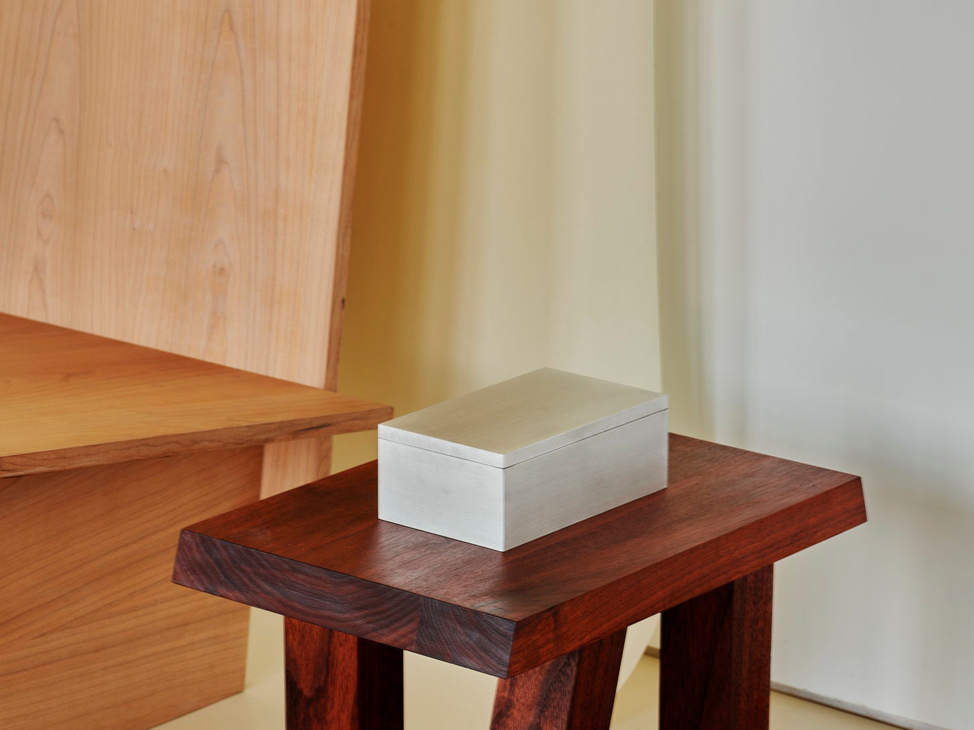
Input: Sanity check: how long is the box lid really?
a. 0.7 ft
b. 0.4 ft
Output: a. 0.7 ft
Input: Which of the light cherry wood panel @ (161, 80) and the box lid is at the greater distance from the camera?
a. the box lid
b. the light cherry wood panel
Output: b. the light cherry wood panel
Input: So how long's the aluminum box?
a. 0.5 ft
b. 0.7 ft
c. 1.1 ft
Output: b. 0.7 ft
